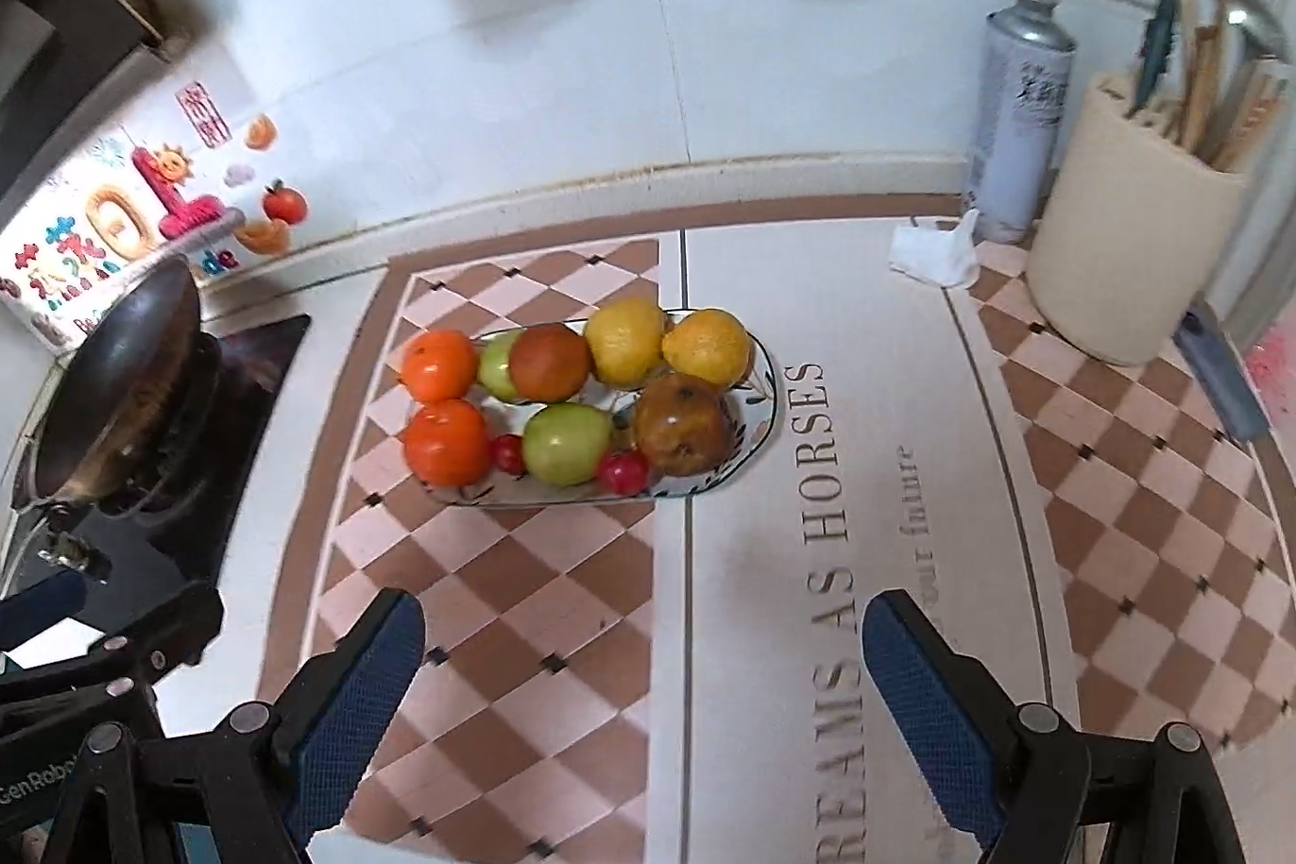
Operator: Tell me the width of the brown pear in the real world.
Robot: 62 millimetres
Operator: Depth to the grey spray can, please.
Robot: 339 millimetres
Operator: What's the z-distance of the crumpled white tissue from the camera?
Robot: 450 millimetres
